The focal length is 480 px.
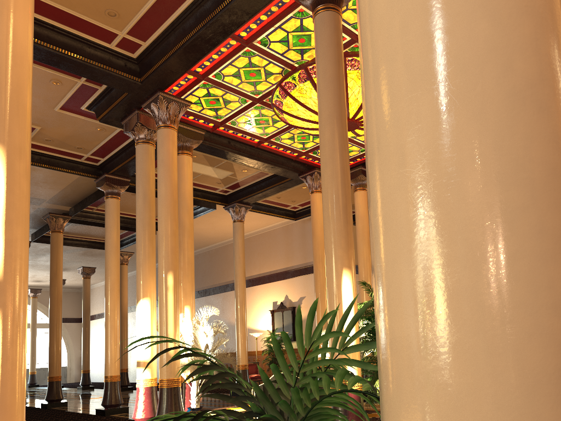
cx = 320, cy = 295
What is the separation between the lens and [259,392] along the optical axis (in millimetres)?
1245

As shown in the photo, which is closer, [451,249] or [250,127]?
[451,249]

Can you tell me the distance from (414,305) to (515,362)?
0.52 ft

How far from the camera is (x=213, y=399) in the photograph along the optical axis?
13.6 meters

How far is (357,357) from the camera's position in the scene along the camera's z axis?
17.6 ft

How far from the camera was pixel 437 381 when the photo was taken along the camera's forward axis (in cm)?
68

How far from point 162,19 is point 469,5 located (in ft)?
25.2

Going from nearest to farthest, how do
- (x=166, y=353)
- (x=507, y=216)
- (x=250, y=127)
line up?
1. (x=507, y=216)
2. (x=166, y=353)
3. (x=250, y=127)

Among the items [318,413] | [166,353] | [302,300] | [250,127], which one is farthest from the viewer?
[302,300]

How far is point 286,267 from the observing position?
1844cm

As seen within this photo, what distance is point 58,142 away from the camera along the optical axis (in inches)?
420

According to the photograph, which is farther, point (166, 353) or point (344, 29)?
point (166, 353)

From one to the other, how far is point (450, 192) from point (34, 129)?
38.3 feet

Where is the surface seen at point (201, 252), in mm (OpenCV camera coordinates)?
(-5575, -2042, 22640)

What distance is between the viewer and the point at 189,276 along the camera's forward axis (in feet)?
30.9

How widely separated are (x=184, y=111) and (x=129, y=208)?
7818mm

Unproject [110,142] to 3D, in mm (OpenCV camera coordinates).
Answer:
(-4748, -3473, 10808)

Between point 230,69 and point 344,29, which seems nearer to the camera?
point 344,29

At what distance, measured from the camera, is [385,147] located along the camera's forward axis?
0.77 m

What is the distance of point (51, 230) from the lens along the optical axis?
14777mm

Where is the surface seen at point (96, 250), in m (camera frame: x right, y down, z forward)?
(-10.14, -2.04, 21.76)

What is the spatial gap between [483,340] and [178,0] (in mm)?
7626

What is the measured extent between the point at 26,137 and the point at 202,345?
5536 millimetres
